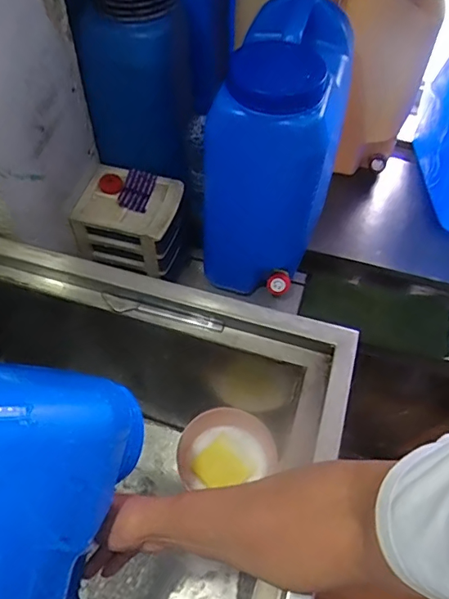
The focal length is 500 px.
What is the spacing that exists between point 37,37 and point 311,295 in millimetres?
624

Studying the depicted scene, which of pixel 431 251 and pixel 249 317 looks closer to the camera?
pixel 249 317

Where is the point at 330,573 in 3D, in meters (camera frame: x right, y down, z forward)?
(0.088, 0.227, 0.414)

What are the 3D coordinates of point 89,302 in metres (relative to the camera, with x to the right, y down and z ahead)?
(-0.183, 0.004, 0.669)

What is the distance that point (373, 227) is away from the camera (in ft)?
3.60

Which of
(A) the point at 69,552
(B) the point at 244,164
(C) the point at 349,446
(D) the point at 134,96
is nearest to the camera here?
(A) the point at 69,552

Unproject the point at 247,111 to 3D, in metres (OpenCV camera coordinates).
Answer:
(0.029, -0.237, 0.626)

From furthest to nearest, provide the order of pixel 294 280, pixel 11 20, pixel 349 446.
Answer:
pixel 349 446
pixel 294 280
pixel 11 20

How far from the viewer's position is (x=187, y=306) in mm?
647

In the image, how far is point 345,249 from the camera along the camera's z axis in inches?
41.40

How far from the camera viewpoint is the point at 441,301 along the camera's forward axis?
1.01m

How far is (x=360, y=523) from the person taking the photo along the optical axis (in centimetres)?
40.4

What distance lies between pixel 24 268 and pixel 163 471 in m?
0.48

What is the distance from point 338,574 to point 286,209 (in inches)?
20.10

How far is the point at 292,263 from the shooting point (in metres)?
0.88

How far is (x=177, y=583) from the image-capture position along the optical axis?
84.1cm

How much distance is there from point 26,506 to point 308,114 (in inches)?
20.44

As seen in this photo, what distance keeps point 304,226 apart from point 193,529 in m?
0.48

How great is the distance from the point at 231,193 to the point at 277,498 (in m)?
0.49

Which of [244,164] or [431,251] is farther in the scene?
[431,251]

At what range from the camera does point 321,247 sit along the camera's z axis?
103.4cm

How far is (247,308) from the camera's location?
626 mm
